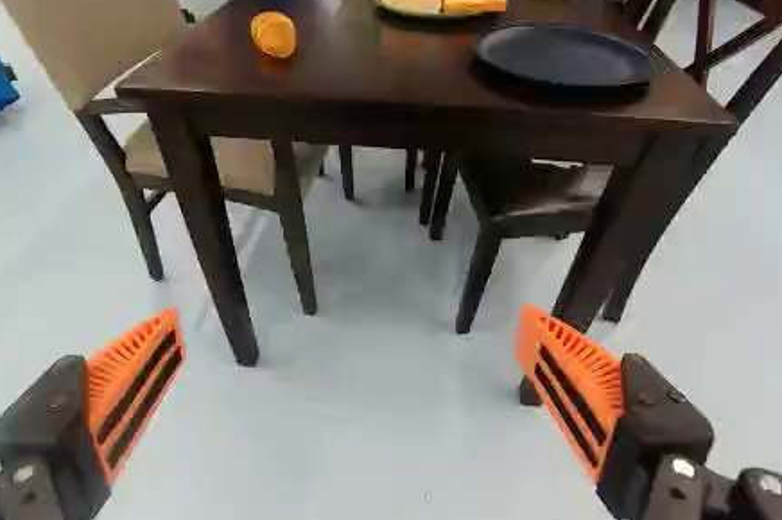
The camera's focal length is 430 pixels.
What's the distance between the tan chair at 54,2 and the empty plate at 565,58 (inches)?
35.4
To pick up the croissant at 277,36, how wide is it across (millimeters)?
70
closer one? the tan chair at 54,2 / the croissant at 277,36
croissant
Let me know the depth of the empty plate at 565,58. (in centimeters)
63.2
